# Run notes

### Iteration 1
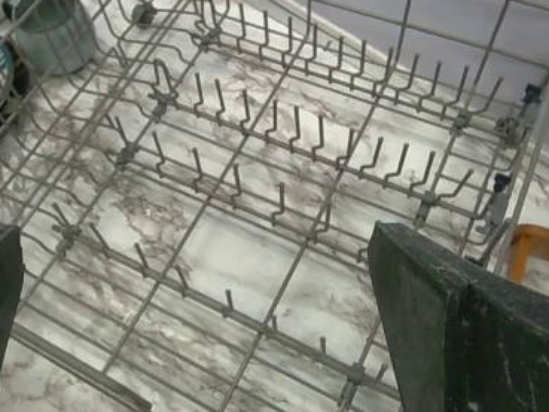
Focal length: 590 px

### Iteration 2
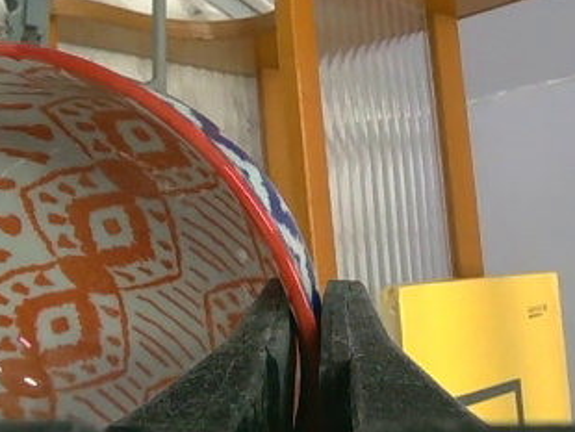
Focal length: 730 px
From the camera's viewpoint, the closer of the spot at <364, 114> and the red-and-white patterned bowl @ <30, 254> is the red-and-white patterned bowl @ <30, 254>.
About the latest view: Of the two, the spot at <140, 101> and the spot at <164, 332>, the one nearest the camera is the spot at <140, 101>.
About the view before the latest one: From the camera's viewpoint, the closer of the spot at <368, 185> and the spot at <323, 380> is the spot at <323, 380>.
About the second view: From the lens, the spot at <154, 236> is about 18 cm away.
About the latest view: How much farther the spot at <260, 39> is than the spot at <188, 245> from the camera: 25 cm.
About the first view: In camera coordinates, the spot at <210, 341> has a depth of 56 cm.
